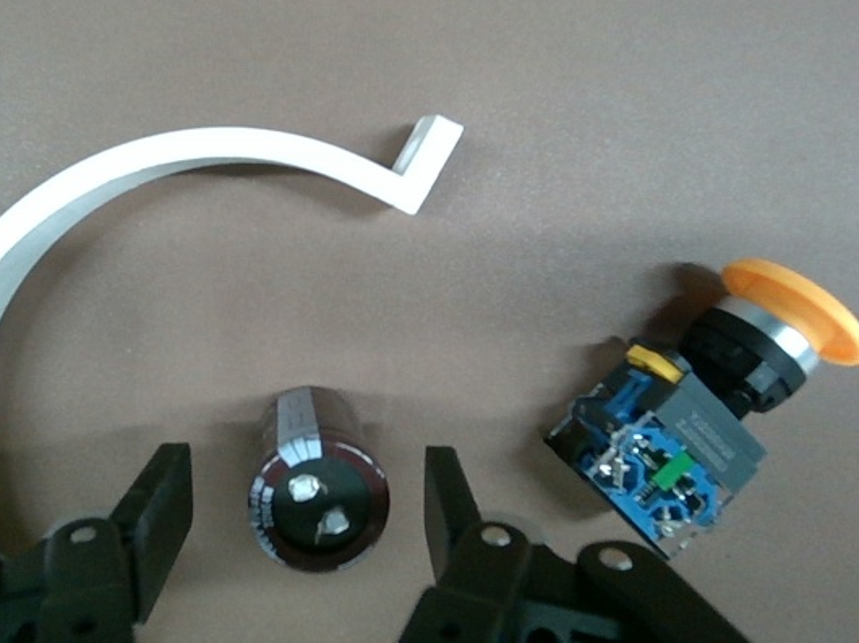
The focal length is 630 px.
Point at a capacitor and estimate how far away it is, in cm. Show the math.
Position in the image: (320, 498)
Endpoints: (257, 467), (387, 494)
Apparent span = √((387 - 257)² + (494 - 467)²) = 133 px
True span ≈ 2.8 cm
Distance from the camera = focal length · true span / apparent span = 630 · 2.8 / 133 = 13.3 cm
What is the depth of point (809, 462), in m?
0.193
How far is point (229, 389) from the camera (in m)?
0.175
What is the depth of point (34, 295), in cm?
16.8
